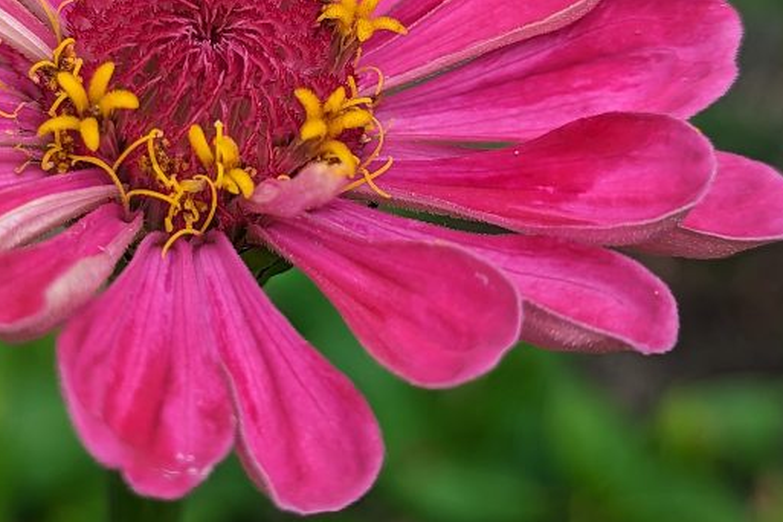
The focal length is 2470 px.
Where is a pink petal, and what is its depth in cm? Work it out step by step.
Pixel: (585, 70)
Edges: (389, 122), (737, 26)
Apparent size = √((737 − 389)² + (122 − 26)²) = 361 px
Real size ≈ 2.6 cm
Depth = focal length × real size / apparent size = 2470 × 2.6 / 361 = 17.8 cm
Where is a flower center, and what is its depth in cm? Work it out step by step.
Pixel: (205, 57)
Edges: (58, 34), (376, 90)
Apparent size = √((376 − 58)² + (90 − 34)²) = 323 px
Real size ≈ 2.4 cm
Depth = focal length × real size / apparent size = 2470 × 2.4 / 323 = 18.4 cm
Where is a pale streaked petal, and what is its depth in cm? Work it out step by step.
Pixel: (286, 396)
Edges: (205, 240), (345, 504)
Apparent size = √((345 − 205)² + (504 − 240)²) = 299 px
Real size ≈ 2.0 cm
Depth = focal length × real size / apparent size = 2470 × 2.0 / 299 = 16.5 cm
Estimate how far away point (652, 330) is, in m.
0.160
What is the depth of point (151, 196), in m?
0.177
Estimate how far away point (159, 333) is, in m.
0.165
